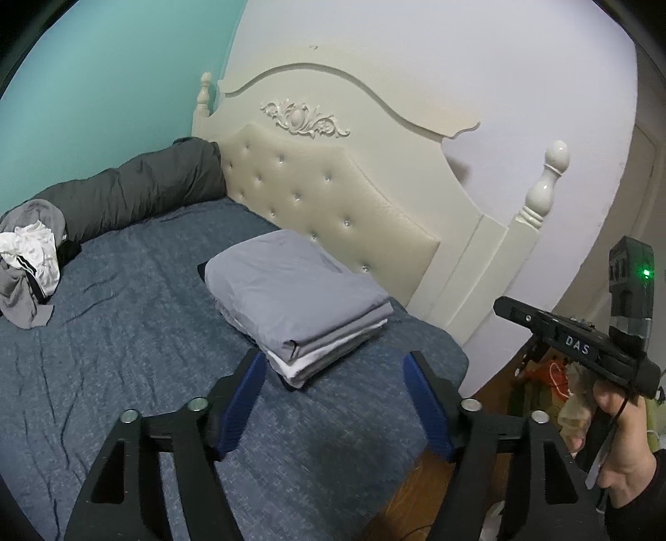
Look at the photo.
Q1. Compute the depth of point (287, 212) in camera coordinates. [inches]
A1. 31.1 inches.

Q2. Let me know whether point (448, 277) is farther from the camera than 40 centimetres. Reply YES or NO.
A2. YES.

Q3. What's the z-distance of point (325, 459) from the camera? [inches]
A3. 13.6 inches.

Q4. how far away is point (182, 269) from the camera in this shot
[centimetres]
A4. 62.6 centimetres.

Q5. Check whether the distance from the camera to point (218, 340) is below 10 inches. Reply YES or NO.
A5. NO.

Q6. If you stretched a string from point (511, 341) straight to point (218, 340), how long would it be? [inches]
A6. 30.1 inches.

